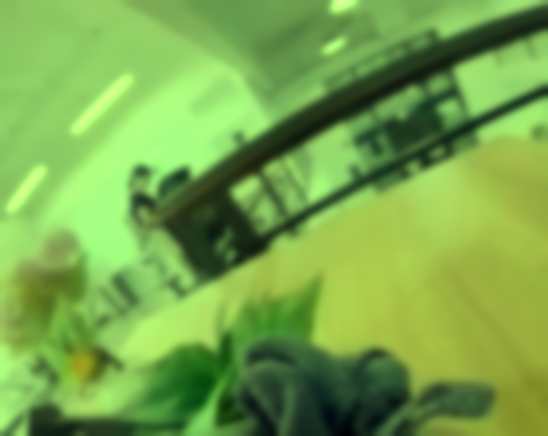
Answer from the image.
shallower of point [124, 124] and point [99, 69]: Point [99, 69]
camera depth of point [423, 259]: 0.38 m
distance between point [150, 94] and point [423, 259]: 5.28 m
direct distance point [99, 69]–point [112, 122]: 0.95 m
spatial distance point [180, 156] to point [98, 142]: 1.48 m
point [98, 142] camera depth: 5.06 m
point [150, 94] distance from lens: 4.75 m
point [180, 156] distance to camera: 5.16 m
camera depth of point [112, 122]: 4.91 m
